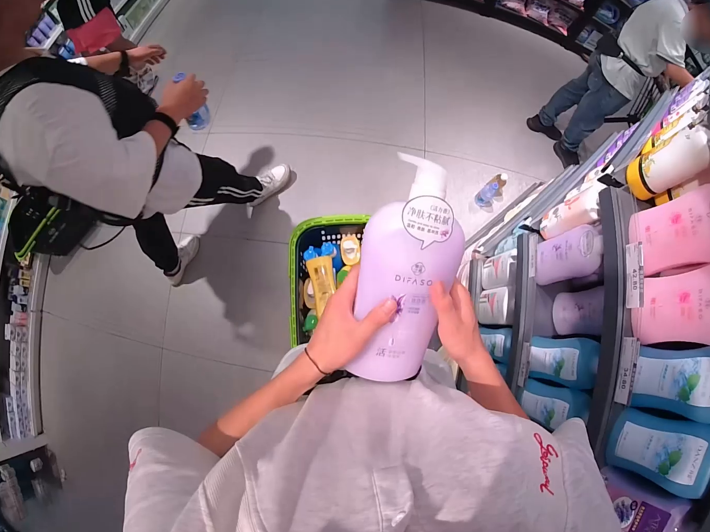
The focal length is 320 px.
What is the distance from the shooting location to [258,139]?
65.62 inches

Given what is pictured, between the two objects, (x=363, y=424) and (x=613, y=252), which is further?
(x=613, y=252)

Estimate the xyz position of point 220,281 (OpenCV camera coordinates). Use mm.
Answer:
(-619, 70, 1388)

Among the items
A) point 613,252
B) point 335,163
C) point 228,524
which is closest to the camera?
point 228,524

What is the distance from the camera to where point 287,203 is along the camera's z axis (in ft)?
4.921

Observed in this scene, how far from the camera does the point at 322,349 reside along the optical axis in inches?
13.50

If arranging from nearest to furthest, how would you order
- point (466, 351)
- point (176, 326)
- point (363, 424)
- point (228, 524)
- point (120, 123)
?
point (228, 524) → point (363, 424) → point (466, 351) → point (120, 123) → point (176, 326)

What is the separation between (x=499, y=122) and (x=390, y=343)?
1.843m

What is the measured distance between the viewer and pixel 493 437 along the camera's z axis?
225mm

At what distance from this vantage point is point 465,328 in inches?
13.06

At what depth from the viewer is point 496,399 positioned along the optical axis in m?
0.343

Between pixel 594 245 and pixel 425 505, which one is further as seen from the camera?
pixel 594 245

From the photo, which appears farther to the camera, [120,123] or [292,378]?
[120,123]

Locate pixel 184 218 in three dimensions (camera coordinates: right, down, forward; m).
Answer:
(-0.850, -0.249, 1.436)

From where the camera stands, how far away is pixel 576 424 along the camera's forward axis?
1.012 ft

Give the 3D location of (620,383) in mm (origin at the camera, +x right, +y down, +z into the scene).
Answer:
(411, 171, 340)

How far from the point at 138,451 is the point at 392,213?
36.0cm

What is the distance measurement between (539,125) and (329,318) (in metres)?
1.977

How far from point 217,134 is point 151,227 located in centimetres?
77.3

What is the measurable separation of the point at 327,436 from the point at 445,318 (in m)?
0.168

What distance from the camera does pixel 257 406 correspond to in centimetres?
34.2

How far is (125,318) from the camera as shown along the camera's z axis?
4.445 ft

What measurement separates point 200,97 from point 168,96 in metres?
0.088
